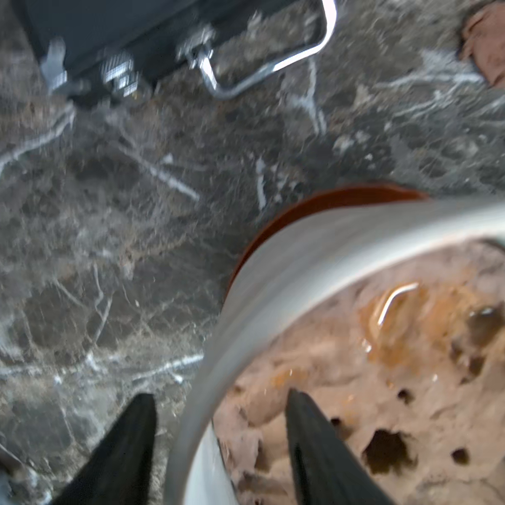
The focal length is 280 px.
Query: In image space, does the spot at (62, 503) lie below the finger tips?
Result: yes
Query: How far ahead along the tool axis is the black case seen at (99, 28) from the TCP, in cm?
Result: 15.6 cm
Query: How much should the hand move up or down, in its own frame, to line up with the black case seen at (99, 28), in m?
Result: up: 0.122 m
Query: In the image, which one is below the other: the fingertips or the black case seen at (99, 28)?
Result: the fingertips
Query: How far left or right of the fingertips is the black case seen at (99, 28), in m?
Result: left: 0.076 m
